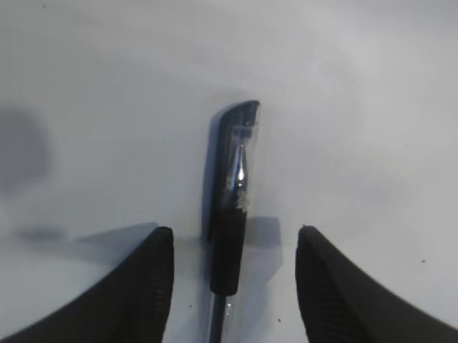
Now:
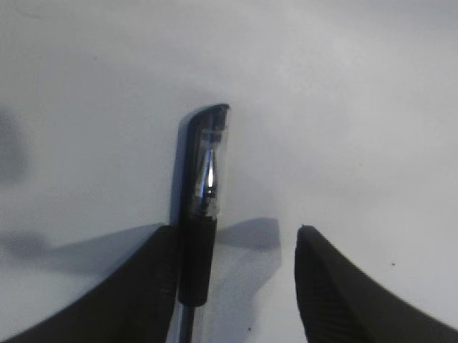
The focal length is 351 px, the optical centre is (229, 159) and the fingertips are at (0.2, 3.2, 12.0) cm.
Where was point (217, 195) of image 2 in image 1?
[247, 188]
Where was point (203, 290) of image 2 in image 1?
[234, 280]
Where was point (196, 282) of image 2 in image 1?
[227, 272]
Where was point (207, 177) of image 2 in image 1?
[238, 171]
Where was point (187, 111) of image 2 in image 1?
[219, 108]
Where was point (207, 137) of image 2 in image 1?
[237, 133]
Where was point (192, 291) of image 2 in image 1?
[223, 281]
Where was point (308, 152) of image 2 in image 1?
[330, 151]
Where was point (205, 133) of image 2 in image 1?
[235, 129]
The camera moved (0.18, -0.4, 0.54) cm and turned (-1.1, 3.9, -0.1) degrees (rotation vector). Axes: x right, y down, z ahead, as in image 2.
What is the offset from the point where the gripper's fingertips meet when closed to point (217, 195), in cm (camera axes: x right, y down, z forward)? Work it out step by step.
In image 1: (247, 188)
Lens distortion: small
With the camera's turn undone = (247, 188) rotated by (1.1, -3.9, 0.1) degrees = (223, 181)
Disparity in y = 181 - 195 = -14 px
Pixels from centre = 181 - 159 = 22 px
Depth = (focal length * move down - pixels from centre * move ahead) / disparity = (351 * (-0.4) - 22 * 0.54) / (-14) = (-140.4 - 11.88) / (-14) = -152.28 / (-14) = 10.9 cm
Right of the camera = (x - centre x) * depth / focal length = (217 - 229) * 10.9 / 351 = -0.4 cm
Down from the camera = (y - centre y) * depth / focal length = (195 - 159) * 10.9 / 351 = 1.1 cm
From the fingertips = (right, down, depth) - fingertips = (-0.4, 1.1, 10.9) - (0.2, 3.2, 12.0) = (-0.6, -2.1, -1.1) cm
Would the fingertips close on that exact spot? no
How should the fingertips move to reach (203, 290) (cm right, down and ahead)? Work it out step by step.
In image 1: (234, 280)
Lens distortion: small
With the camera's turn undone = (234, 280) rotated by (1.1, -3.9, 0.1) degrees = (210, 273)
Disparity in y = 273 - 290 = -17 px
Pixels from centre = 273 - 159 = 114 px
Depth = (focal length * move down - pixels from centre * move ahead) / disparity = (351 * (-0.4) - 114 * 0.54) / (-17) = (-140.4 - 61.56) / (-17) = -201.96 / (-17) = 11.9 cm
Right of the camera = (x - centre x) * depth / focal length = (203 - 229) * 11.9 / 351 = -0.9 cm
Down from the camera = (y - centre y) * depth / focal length = (290 - 159) * 11.9 / 351 = 4.4 cm
From the fingertips = (right, down, depth) - fingertips = (-0.9, 4.4, 11.9) - (0.2, 3.2, 12.0) = (-1.1, 1.2, -0.1) cm
Would the fingertips close on that exact spot? maybe
